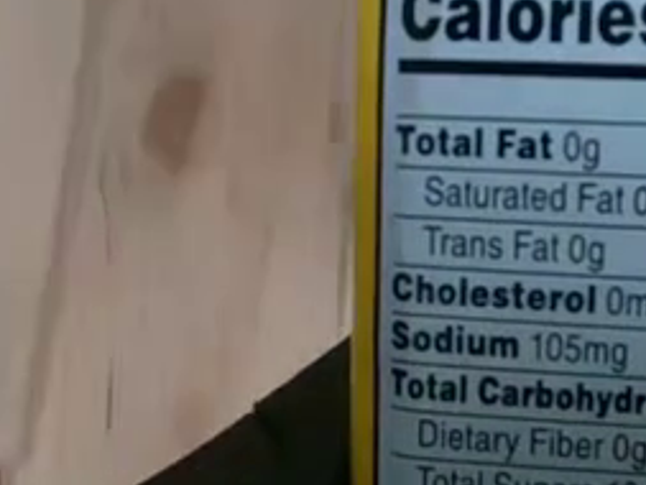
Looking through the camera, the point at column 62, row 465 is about 24.1 centimeters away.
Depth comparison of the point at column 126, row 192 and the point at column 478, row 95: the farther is the point at column 126, row 192.
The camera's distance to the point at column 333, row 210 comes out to 25.5 centimeters.
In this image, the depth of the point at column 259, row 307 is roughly 24.9 centimeters.
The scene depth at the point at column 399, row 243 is 6.4 centimeters.
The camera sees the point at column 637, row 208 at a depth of 5.8 centimeters.
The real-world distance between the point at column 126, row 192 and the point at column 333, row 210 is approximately 6.1 centimeters.
